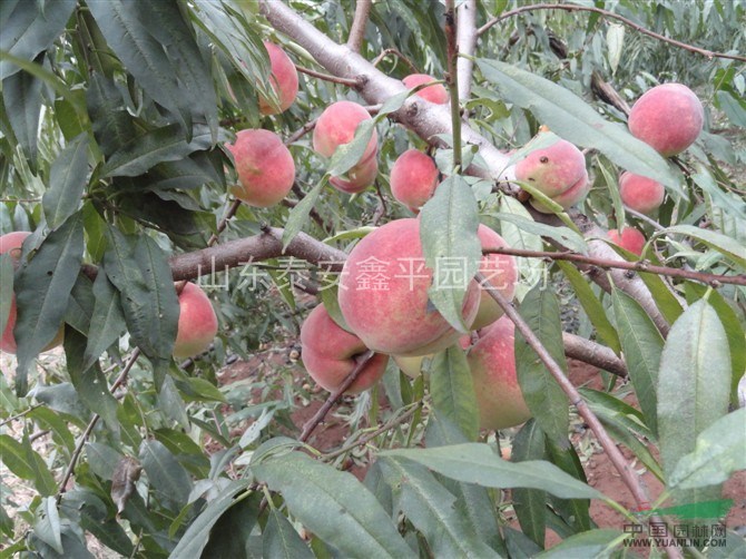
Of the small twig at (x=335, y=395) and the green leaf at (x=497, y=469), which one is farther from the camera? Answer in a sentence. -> That would be the small twig.
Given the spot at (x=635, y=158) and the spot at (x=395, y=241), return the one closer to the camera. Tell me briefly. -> Going with the spot at (x=635, y=158).
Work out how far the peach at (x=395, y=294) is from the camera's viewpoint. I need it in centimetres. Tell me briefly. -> Estimated at 52.0cm.
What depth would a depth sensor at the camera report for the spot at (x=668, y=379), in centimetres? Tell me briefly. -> Looks like 42.8cm.
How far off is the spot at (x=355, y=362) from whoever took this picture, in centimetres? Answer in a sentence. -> That's 70.7cm.
